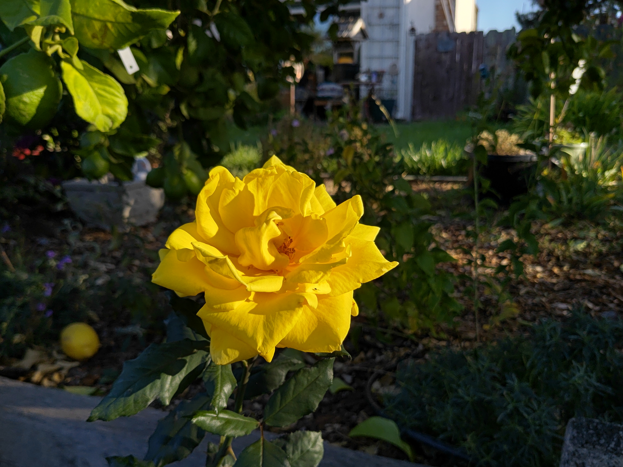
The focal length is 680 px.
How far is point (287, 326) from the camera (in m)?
0.29
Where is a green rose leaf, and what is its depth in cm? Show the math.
Position in the image: (152, 379)
Opposite edges: (88, 419), (206, 344)
Size in pixels = sqrt((206 - 88)**2 + (419 - 344)**2) = 140 px
Actual size ~ 7.4 cm
Depth = focal length * actual size / size in pixels = 680 * 7.4 / 140 = 35.9 cm
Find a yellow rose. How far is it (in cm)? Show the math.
Position in the image: (271, 261)
Opposite edges: (161, 255), (395, 266)
Size in pixels = sqrt((395 - 161)**2 + (266 - 255)**2) = 234 px
Actual size ~ 10.6 cm
Depth = focal length * actual size / size in pixels = 680 * 10.6 / 234 = 30.8 cm
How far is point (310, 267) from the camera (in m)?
0.30
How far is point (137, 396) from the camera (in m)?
0.35
